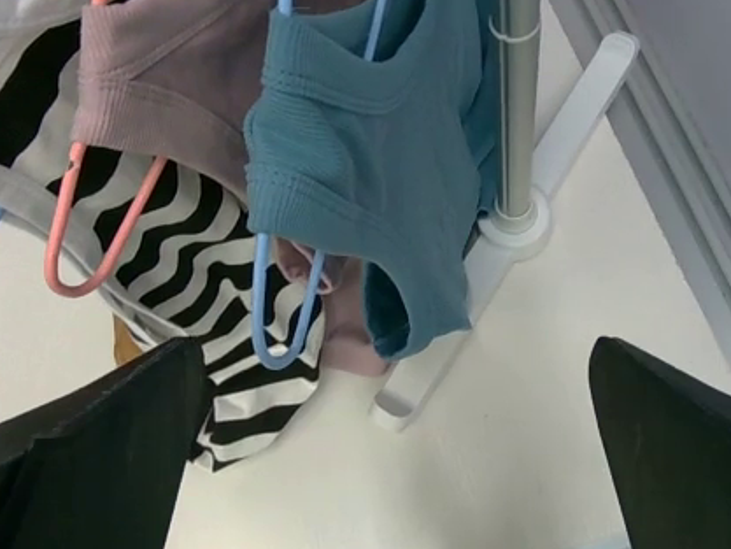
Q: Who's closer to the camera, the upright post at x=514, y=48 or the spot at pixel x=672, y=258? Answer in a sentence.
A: That's the upright post at x=514, y=48.
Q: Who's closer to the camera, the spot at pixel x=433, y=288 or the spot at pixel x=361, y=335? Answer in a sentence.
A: That's the spot at pixel x=433, y=288.
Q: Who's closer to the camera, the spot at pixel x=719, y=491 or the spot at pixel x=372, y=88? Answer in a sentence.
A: That's the spot at pixel x=719, y=491.
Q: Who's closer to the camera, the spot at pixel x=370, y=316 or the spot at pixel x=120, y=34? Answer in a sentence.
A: That's the spot at pixel x=120, y=34.
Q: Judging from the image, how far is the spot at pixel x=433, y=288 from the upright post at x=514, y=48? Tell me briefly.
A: 0.125 m or so.
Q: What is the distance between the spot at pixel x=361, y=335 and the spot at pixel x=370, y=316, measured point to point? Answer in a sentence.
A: That's roughly 0.150 m.
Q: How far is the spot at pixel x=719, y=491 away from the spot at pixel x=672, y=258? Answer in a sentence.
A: That's roughly 0.469 m.
